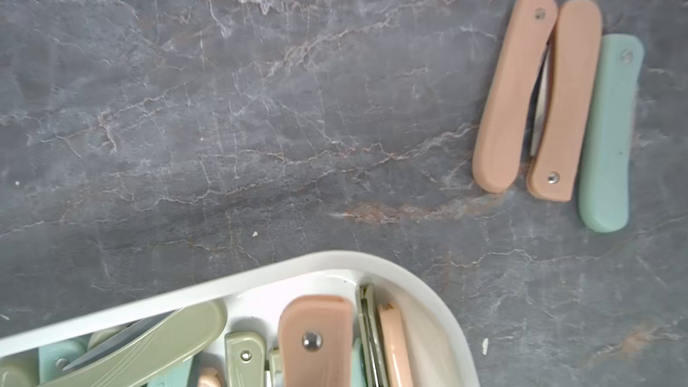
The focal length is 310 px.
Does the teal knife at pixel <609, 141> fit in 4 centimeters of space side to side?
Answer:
Yes.
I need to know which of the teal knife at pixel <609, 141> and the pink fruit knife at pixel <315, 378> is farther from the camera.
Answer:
The teal knife.
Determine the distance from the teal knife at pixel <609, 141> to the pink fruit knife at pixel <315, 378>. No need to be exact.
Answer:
20 centimeters.
